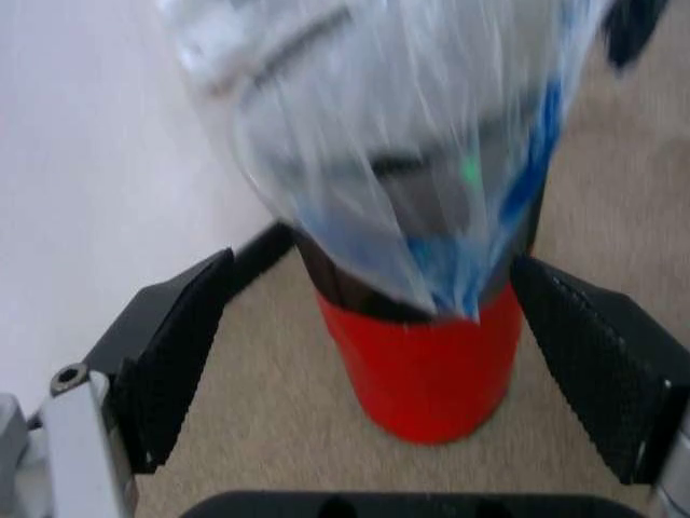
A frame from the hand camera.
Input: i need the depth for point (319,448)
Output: About 366 mm.
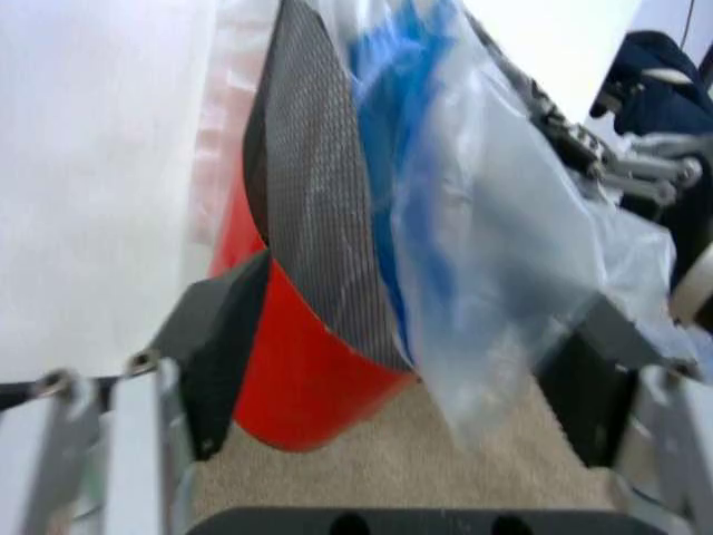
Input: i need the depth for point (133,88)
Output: About 343 mm.
